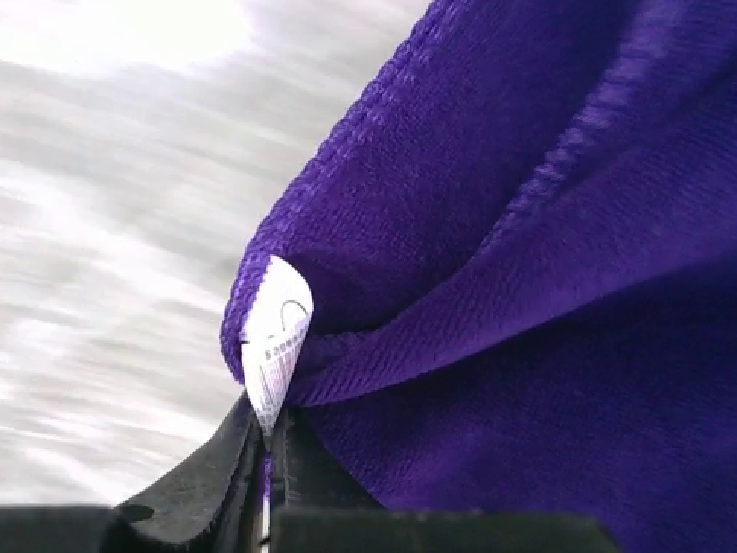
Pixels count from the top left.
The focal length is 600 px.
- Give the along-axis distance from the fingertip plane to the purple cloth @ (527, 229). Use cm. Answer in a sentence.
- In the gripper's forward direction, the gap from the tips to the purple cloth measures 2.3 centimeters.
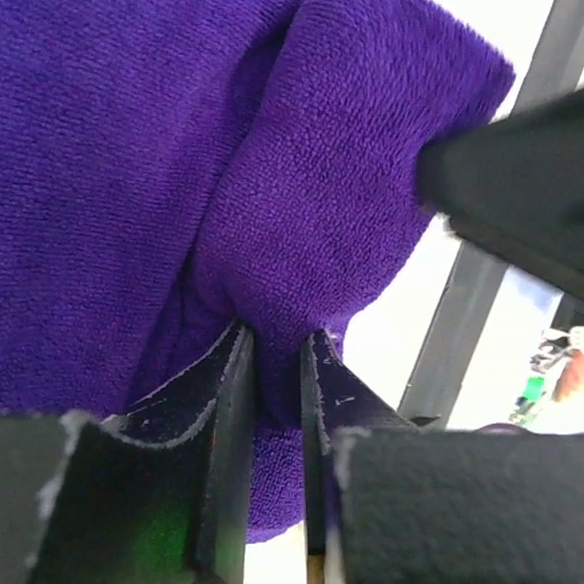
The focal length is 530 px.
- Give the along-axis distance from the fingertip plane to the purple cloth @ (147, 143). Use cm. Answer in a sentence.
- In the gripper's forward direction, the gap from the tips to the purple cloth @ (147, 143) measures 1.6 centimeters.
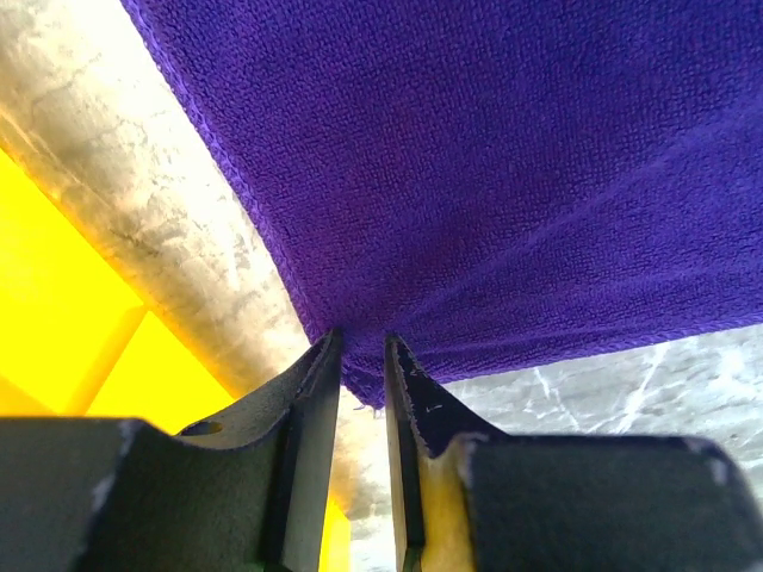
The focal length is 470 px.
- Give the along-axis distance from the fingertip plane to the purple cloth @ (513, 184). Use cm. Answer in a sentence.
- In the gripper's forward direction, the gap from the tips to the purple cloth measures 0.8 centimeters.
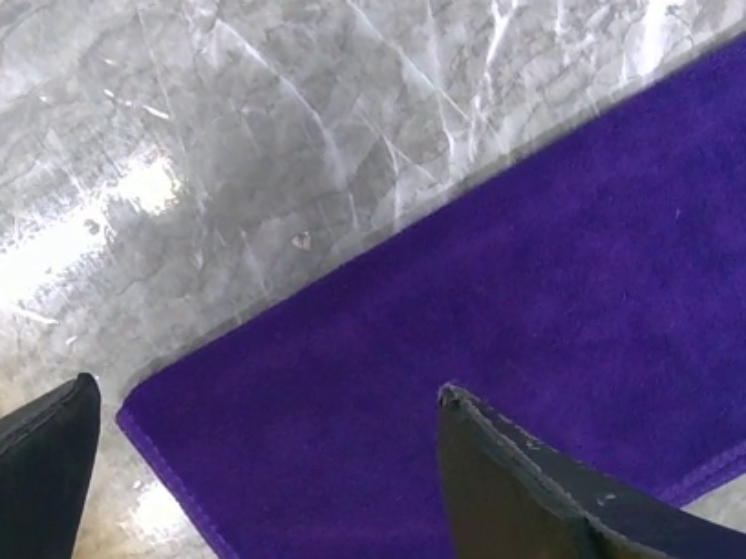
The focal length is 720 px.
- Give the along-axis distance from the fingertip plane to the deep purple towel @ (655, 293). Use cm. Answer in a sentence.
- In the gripper's forward direction, the gap from the tips to the deep purple towel measures 8.8 centimeters.
